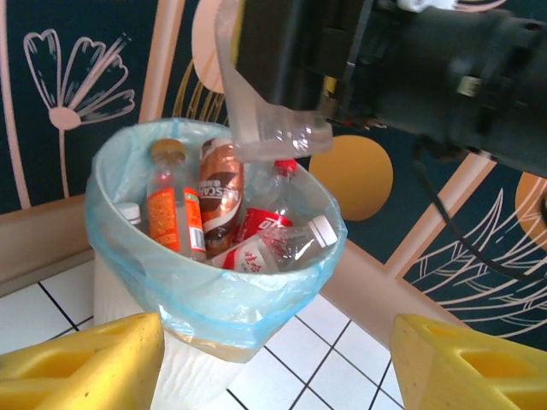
(1) How far must the arm move sideways so the gripper is aligned with the bin seen at (205, 299) (inches)?
Solution: 2.1 left
(2) How much further along its pointing direction must the tool tip go to reach the level of the bin seen at (205, 299) (inches)? Just the number.
Solution: 5.3
